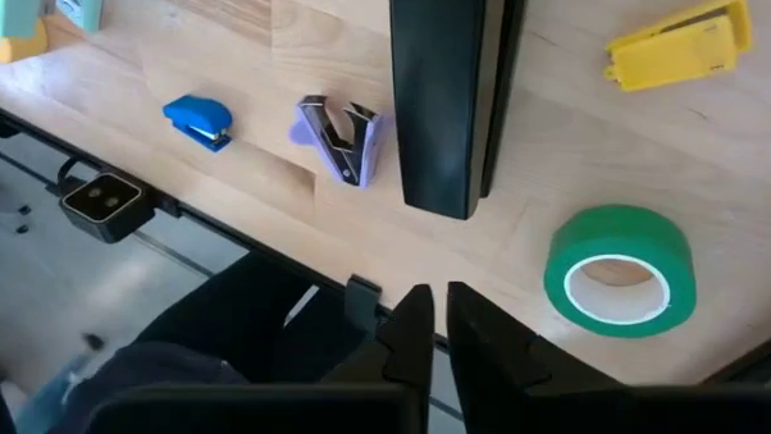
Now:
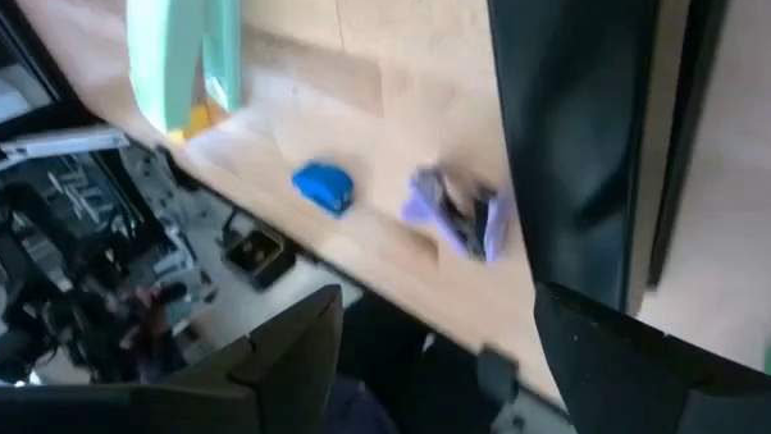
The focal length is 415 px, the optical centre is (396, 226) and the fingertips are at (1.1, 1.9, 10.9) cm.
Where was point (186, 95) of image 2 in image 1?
out of view
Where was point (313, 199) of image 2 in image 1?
[186, 130]
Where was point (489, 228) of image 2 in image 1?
[366, 149]
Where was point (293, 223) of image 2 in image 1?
[156, 169]
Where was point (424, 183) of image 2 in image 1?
[311, 106]
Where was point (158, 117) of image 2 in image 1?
out of view
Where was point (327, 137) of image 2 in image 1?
[206, 68]
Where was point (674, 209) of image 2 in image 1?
[499, 132]
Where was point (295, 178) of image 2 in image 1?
[165, 108]
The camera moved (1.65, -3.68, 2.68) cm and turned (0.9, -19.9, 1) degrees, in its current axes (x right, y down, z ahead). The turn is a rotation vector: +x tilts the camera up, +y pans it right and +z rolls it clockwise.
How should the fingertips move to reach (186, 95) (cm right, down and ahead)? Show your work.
Match in image 1: out of view, so can't triangulate
Depth by eye ≈ 23.4 cm
Right of the camera ≈ -12.0 cm
Down from the camera ≈ -7.5 cm
Offset = (right, down, depth) - fingertips = (-12.0, -7.5, 23.4) - (1.1, 1.9, 10.9) = (-13.1, -9.4, 12.5) cm
Is that point where the fingertips would close? no
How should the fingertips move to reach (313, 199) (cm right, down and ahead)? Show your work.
Match in image 1: (186, 130)
Lens distortion: small
With the camera's turn undone = (186, 130) rotated by (-0.9, 19.9, -1) degrees = (344, 148)
Disparity in y = 148 - 199 = -51 px
Pixels from centre = 148 - 226 = -78 px
Depth = (focal length * move down - pixels from centre * move ahead) / disparity = (415 * (-3.68) - (-78) * 2.68) / (-51) = (-1527.2 - (-209.04)) / (-51) = -1318.16 / (-51) = 25.8 cm
Right of the camera = (x - centre x) * depth / focal length = (313 - 396) * 25.8 / 415 = -5.2 cm
Down from the camera = (y - centre y) * depth / focal length = (199 - 226) * 25.8 / 415 = -1.7 cm
Offset = (right, down, depth) - fingertips = (-5.2, -1.7, 25.8) - (1.1, 1.9, 10.9) = (-6.3, -3.6, 14.9) cm
Is that point where the fingertips would close? no
